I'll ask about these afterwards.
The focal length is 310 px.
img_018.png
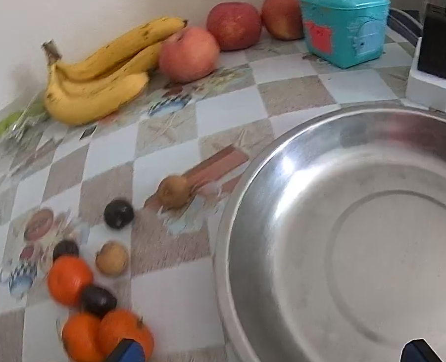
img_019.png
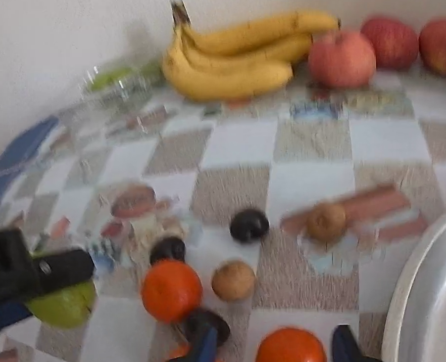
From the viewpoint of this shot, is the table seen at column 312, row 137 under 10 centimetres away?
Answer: no
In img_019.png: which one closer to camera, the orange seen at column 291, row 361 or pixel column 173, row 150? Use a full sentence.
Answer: Of the orange seen at column 291, row 361 and pixel column 173, row 150, the one in front from the camera's view is the orange seen at column 291, row 361.
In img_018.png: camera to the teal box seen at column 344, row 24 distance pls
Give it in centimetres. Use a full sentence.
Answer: Looking through the camera, the teal box seen at column 344, row 24 is about 26.4 centimetres away.
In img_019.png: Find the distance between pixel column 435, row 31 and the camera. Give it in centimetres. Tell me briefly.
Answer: Pixel column 435, row 31 is at a depth of 26.6 centimetres.
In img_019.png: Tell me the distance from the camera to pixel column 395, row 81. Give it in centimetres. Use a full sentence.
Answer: Looking through the camera, pixel column 395, row 81 is about 29.7 centimetres away.
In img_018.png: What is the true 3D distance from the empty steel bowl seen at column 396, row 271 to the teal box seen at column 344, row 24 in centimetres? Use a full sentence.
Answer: The distance of the empty steel bowl seen at column 396, row 271 from the teal box seen at column 344, row 24 is about 24.3 centimetres.
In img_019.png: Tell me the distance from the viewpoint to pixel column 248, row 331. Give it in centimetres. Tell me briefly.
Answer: Pixel column 248, row 331 is at a depth of 16.5 centimetres.
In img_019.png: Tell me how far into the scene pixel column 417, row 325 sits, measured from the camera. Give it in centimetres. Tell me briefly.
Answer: The depth at pixel column 417, row 325 is 12.0 centimetres.
